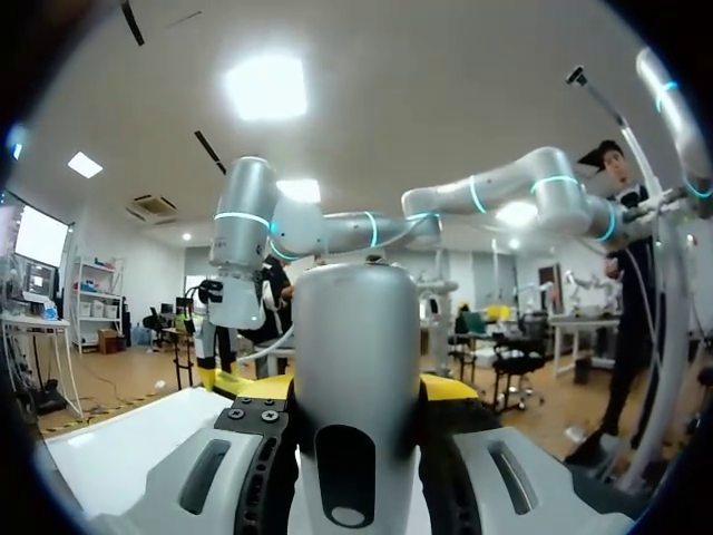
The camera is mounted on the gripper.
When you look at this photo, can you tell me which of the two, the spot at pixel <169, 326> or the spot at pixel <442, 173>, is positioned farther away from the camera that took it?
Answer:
the spot at pixel <169, 326>
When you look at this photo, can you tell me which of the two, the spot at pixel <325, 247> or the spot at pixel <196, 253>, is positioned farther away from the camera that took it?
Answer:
the spot at pixel <196, 253>
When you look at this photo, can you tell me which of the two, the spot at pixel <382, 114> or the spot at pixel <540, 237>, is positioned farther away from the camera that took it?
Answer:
the spot at pixel <540, 237>
